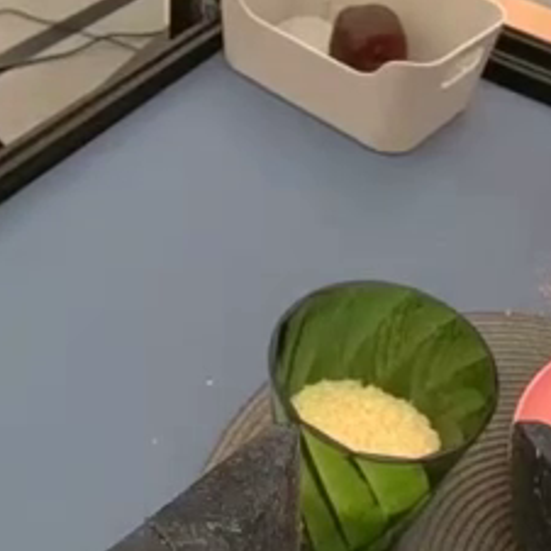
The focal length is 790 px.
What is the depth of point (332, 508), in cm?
31.7
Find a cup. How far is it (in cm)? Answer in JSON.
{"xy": [383, 415], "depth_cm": 35.5}
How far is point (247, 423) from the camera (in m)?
0.419
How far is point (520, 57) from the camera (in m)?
0.709
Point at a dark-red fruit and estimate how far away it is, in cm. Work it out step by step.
Pixel: (369, 40)
Edge pixels: (332, 37), (405, 37)
Span in the image = 405 − 332 = 73 px
Real span ≈ 5.8 cm
Distance from the camera = focal length × real span / span in the image = 790 × 5.8 / 73 = 62.8 cm
